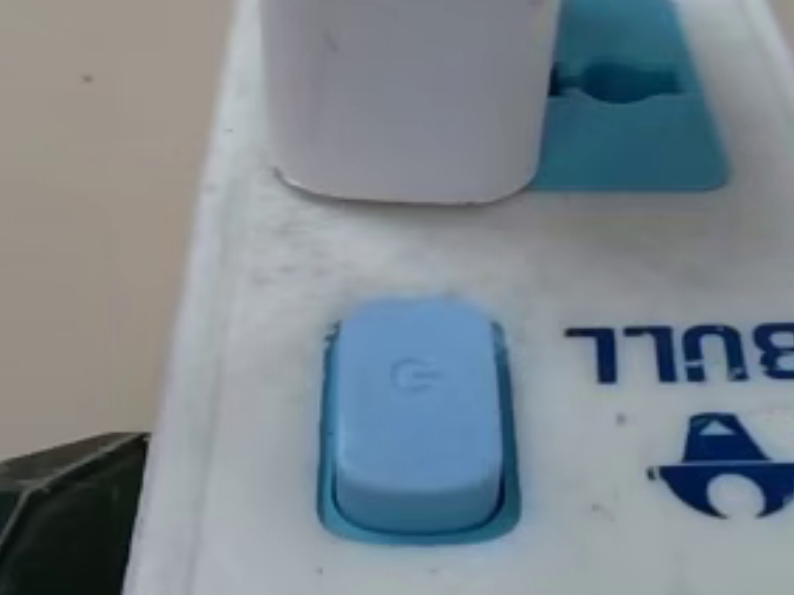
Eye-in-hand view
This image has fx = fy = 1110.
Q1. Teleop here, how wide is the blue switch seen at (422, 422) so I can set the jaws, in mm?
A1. Around 13 mm

